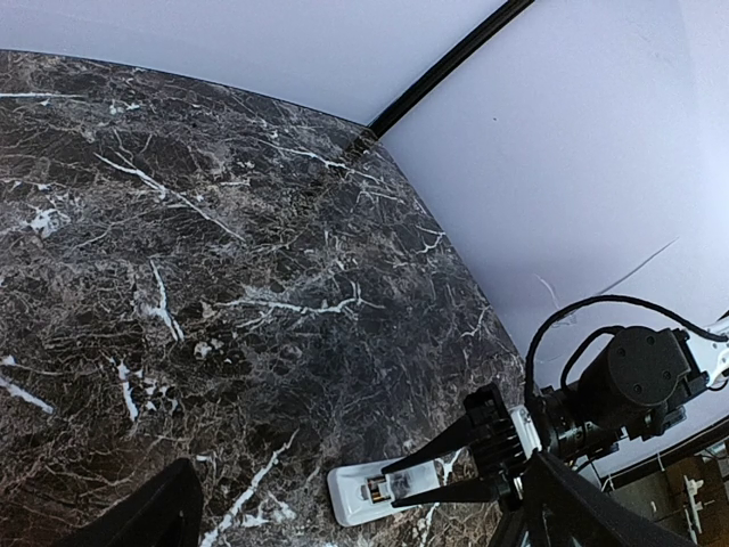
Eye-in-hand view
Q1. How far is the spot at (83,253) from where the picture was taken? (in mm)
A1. ~241mm.

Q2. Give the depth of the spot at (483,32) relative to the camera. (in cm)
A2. ~73.0cm.

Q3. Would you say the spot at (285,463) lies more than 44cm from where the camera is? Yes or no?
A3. No.

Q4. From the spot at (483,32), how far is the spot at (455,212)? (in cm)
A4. ~42.6cm.

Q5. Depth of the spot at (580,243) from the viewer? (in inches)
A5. ~27.4in.

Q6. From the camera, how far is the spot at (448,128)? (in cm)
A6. ~83.6cm.

